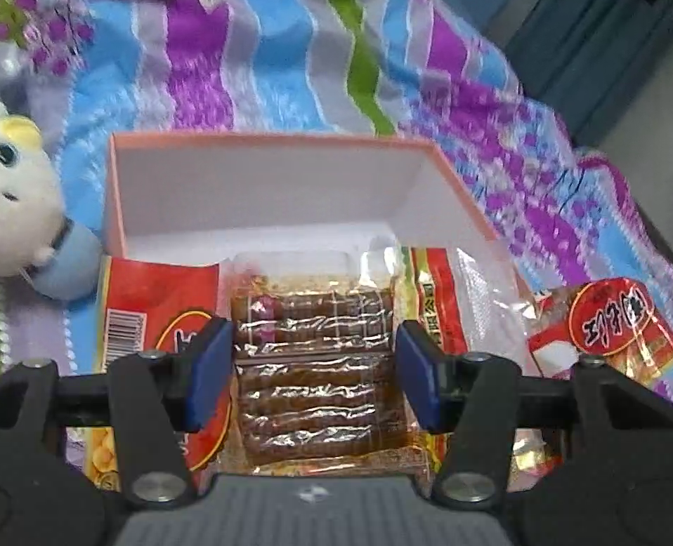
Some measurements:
[request] So how far away from us is the striped floral quilt at x=246, y=35 in this picture?
Options: 0.586 m | 0.391 m
[reply] 0.586 m
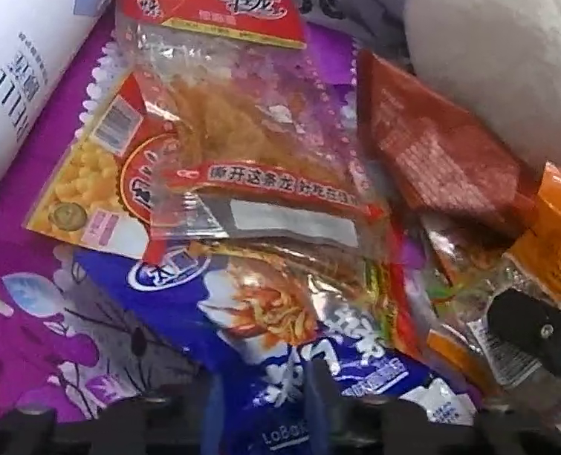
[request] So how far away from us is the red header at x=244, y=105 in this picture?
Options: 0.236 m | 0.139 m
[reply] 0.236 m
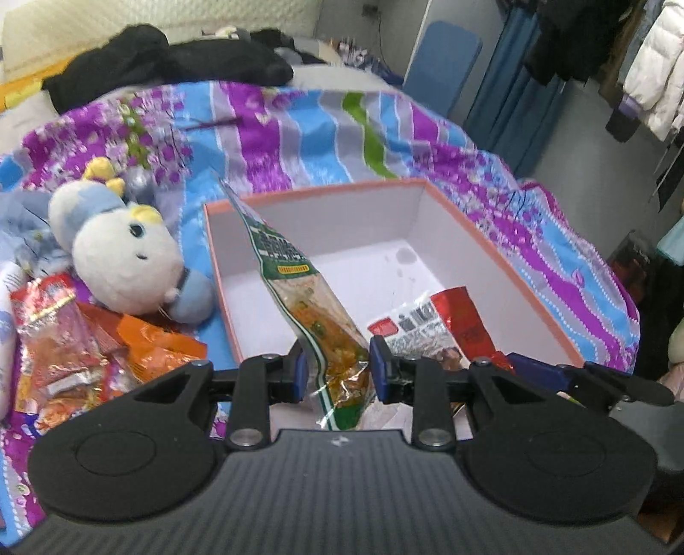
[request] So how far away from us is pixel x=343, y=291 in this picture?
Options: 1.600 m | 0.823 m | 0.423 m | 3.112 m
[reply] 0.423 m
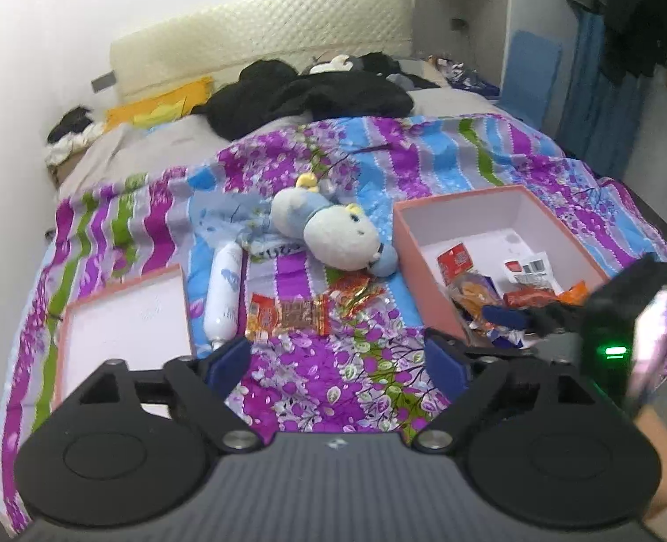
[request] So how far away from us is pixel x=176, y=266 in this picture?
Options: 1.261 m | 0.635 m
[reply] 0.635 m
